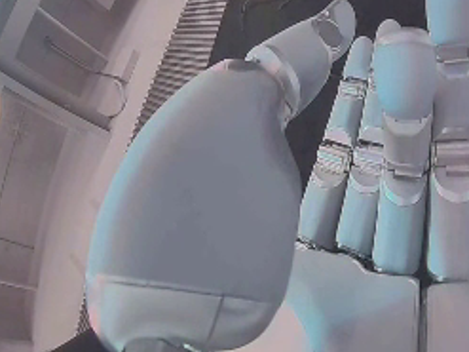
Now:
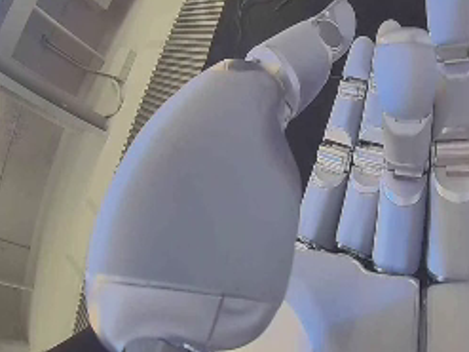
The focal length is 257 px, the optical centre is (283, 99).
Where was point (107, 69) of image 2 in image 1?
[110, 69]
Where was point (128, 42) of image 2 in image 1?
[131, 43]
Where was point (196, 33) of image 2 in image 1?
[199, 33]
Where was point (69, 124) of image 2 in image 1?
[72, 125]
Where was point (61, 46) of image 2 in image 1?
[64, 47]
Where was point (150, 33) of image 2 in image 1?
[153, 33]
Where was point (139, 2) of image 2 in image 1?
[142, 3]
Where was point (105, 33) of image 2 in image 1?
[108, 34]
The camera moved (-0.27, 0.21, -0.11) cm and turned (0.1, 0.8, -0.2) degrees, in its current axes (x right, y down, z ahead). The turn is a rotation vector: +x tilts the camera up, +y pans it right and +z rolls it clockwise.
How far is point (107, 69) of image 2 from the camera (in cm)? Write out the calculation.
Match in image 1: (110, 69)
Lens distortion: too large to triangulate
Depth by eye ~ 133.7 cm
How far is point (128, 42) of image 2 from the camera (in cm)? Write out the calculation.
Match in image 1: (131, 43)
Lens distortion: too large to triangulate
Depth by eye ~ 134.6 cm
